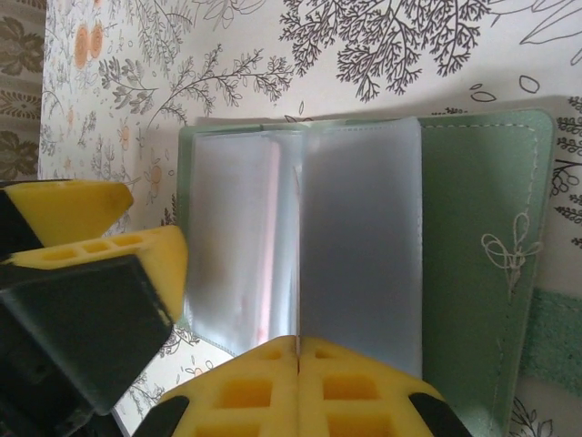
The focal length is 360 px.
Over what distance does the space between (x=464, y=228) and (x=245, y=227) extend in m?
0.091

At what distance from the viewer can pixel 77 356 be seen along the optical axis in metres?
0.113

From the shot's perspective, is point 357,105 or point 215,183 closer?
point 357,105

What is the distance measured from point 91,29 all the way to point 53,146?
0.515 feet

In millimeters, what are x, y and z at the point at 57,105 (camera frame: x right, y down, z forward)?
(-255, -122, 380)

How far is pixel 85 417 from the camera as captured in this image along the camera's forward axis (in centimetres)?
12.5

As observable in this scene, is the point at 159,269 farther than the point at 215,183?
No

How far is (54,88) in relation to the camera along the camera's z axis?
0.387 m

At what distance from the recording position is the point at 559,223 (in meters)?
0.082

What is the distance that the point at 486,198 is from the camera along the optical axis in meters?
0.090

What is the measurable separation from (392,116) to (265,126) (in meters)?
0.059

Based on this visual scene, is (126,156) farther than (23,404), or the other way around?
(126,156)

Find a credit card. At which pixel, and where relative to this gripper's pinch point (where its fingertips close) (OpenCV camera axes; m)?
(273, 228), offset (-0.009, -0.032, 0.050)

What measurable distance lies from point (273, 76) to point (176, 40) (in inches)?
3.57

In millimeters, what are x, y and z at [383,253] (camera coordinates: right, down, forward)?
(26, 10, 104)

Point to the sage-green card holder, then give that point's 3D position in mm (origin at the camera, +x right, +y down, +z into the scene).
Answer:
(473,228), at (47, 3, 93)

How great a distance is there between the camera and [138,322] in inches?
4.89

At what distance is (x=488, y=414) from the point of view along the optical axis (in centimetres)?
9.1

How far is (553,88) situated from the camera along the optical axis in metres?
0.082
